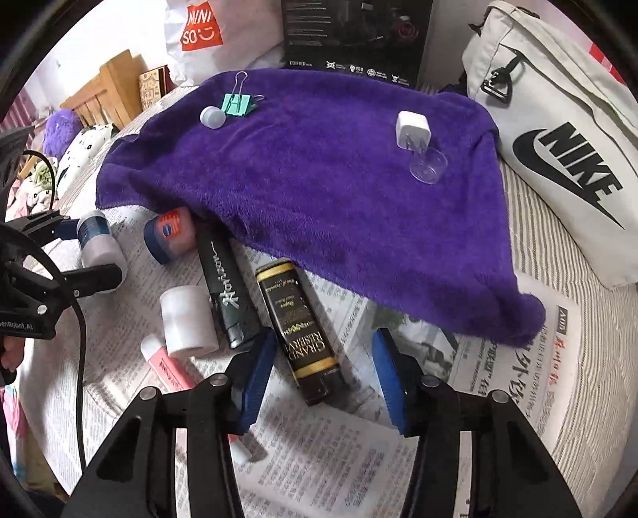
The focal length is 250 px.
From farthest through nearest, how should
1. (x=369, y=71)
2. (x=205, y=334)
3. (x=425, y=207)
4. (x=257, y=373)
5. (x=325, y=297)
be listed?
(x=369, y=71) > (x=425, y=207) > (x=325, y=297) > (x=205, y=334) > (x=257, y=373)

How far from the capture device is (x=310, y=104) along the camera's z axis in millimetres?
224

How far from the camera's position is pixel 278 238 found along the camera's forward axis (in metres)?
0.125

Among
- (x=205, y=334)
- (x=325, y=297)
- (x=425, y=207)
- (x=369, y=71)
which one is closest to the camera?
(x=205, y=334)

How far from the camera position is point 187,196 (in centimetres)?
12.8

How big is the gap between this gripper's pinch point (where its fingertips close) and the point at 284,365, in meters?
0.027

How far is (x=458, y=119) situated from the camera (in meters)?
0.182

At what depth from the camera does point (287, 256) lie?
0.137 meters

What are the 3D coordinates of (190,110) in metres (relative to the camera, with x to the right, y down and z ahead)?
(-0.156, -0.187, 0.208)

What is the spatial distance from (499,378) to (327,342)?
0.107 m

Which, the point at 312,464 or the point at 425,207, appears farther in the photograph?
the point at 425,207

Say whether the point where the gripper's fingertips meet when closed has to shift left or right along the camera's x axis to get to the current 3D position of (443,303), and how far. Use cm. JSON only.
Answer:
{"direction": "right", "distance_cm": 5.5}

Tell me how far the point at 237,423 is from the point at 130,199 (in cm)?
21.9

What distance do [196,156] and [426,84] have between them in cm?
36.7

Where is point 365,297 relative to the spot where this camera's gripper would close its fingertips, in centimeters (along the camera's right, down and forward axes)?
(2.2, -2.2, 0.6)

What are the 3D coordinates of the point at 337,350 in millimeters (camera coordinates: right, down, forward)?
(7, 41, 123)

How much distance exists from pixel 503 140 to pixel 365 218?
18.7 centimetres

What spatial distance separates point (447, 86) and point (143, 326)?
45.1 centimetres

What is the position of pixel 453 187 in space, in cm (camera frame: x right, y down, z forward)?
(10.2, -6.6, 16.8)

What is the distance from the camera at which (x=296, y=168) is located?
6.90 inches

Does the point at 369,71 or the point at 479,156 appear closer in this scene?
the point at 479,156

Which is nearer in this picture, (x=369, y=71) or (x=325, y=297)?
(x=325, y=297)

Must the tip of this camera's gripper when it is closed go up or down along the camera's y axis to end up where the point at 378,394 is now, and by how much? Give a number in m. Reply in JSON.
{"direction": "down", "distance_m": 0.026}

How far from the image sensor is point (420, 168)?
0.176m

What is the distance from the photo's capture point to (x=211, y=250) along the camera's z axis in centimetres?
13.6

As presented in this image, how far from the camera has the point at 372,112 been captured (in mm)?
212

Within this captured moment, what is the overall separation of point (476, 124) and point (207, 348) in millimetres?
277
